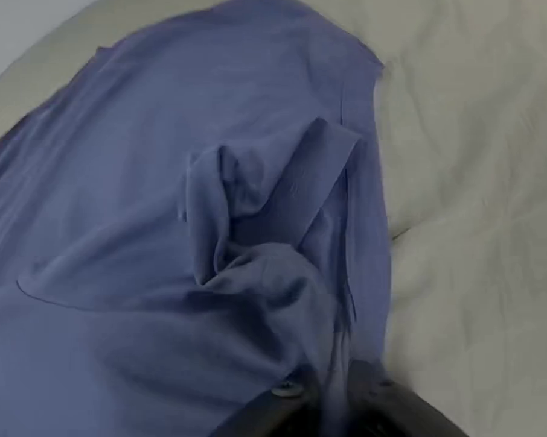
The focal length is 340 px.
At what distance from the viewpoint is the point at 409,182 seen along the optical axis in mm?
145

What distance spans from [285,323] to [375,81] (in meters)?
0.146

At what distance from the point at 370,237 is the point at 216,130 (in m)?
0.115

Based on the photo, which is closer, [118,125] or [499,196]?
[499,196]

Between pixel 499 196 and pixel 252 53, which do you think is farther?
pixel 252 53

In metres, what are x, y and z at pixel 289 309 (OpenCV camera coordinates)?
(0.006, 0.036, 0.132)

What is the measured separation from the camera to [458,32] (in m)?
0.194

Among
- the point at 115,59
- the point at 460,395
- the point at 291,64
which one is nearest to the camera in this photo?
the point at 460,395

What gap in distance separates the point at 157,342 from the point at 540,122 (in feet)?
0.716

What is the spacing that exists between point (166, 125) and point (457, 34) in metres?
0.209

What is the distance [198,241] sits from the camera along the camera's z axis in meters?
0.158

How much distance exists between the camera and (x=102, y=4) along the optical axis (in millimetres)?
665

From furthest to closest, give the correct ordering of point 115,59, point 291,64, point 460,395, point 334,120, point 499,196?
1. point 115,59
2. point 291,64
3. point 334,120
4. point 499,196
5. point 460,395

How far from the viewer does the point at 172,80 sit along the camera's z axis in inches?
9.43

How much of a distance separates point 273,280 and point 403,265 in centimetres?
5.3

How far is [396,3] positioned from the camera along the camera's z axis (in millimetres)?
236

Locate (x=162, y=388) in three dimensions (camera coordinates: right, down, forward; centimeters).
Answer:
(-5.1, 7.3, 13.5)

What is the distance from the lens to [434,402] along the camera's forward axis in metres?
0.098

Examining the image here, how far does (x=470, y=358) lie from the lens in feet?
0.328

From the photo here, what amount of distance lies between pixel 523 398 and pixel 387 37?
9.04 inches

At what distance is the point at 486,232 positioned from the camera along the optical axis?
12.1 cm

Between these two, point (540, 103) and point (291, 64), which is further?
point (291, 64)

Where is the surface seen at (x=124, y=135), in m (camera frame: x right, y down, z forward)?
(-0.108, -0.057, 0.229)
